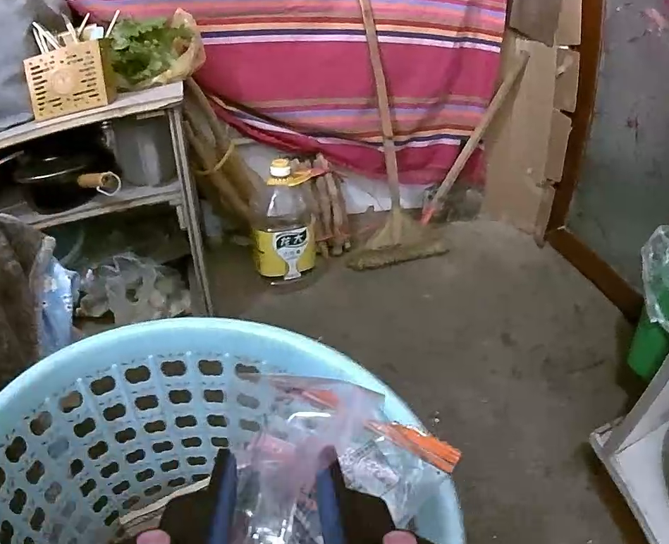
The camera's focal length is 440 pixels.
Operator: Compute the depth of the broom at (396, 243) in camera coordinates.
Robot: 50.7 in
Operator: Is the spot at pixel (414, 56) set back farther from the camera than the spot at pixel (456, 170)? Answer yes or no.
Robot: no
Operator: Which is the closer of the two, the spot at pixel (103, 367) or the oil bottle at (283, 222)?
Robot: the spot at pixel (103, 367)
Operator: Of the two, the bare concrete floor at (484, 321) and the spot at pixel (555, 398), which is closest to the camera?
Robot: the spot at pixel (555, 398)
